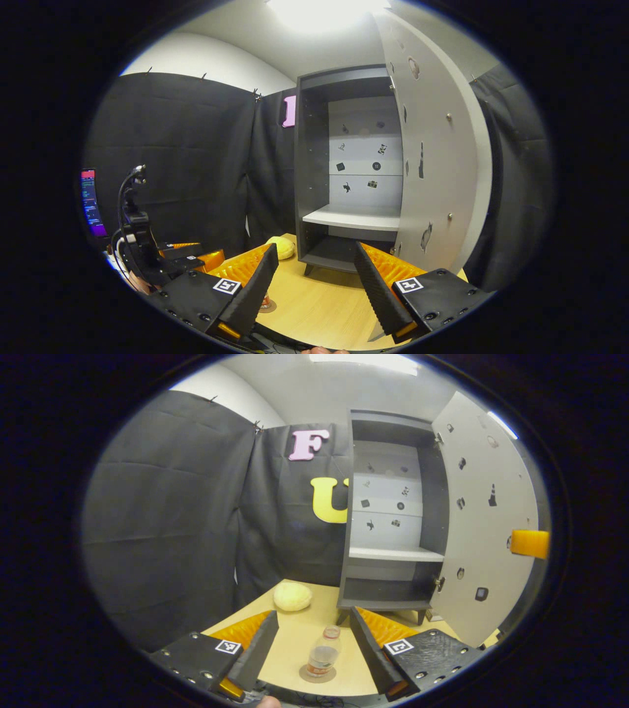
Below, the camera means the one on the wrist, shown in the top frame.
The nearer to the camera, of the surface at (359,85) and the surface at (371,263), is the surface at (371,263).
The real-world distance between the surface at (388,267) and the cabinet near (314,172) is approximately 0.589 m.
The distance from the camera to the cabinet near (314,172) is 0.666 m.
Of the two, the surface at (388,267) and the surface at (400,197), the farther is the surface at (400,197).
